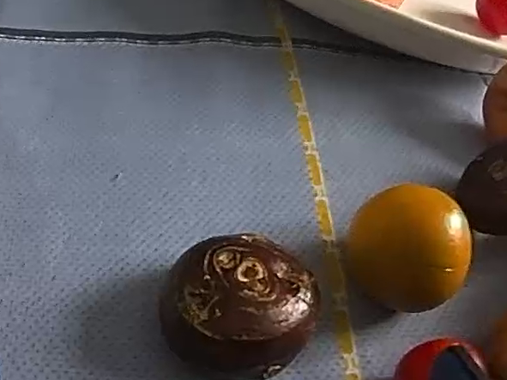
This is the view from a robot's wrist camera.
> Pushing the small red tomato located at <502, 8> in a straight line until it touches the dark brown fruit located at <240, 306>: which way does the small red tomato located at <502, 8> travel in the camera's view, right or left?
left
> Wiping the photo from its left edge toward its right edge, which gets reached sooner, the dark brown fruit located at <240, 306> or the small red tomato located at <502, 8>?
the dark brown fruit
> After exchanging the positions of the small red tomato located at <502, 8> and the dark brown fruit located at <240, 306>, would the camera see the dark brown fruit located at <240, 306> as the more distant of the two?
yes
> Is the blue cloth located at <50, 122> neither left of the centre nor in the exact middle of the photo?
no
